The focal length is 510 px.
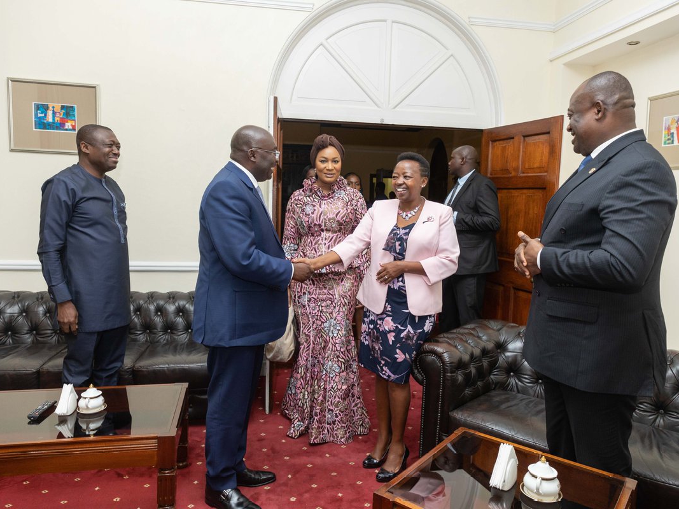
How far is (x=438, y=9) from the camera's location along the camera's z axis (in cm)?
468

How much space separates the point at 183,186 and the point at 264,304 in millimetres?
2414

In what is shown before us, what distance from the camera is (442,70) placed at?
15.8 ft

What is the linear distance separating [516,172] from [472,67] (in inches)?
45.5

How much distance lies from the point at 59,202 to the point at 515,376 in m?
2.68

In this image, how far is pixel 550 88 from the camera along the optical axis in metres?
4.89

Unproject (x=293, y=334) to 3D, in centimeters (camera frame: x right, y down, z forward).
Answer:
(-31, 54, 344)

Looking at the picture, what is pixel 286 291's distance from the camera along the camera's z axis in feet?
7.89

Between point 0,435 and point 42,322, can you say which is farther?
point 42,322

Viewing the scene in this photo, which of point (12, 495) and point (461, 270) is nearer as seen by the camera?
point (12, 495)

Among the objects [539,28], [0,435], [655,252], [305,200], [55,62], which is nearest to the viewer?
[655,252]

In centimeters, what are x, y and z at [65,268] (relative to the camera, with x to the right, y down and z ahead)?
(-146, 7, 276)

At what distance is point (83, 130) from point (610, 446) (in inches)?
115

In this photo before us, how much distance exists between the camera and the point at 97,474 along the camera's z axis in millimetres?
2707

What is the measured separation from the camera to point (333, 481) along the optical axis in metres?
2.67

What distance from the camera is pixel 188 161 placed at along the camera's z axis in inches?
171

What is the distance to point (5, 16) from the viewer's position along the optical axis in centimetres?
400

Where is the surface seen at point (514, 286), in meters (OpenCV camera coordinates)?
(1.54, 0.28, 4.47)

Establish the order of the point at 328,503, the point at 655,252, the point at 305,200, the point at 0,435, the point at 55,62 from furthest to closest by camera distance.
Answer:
the point at 55,62, the point at 305,200, the point at 328,503, the point at 0,435, the point at 655,252

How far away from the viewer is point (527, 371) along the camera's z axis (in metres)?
2.93

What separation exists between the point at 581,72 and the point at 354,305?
3.35 meters

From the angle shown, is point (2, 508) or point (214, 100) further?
point (214, 100)

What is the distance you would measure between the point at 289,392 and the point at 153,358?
921 mm
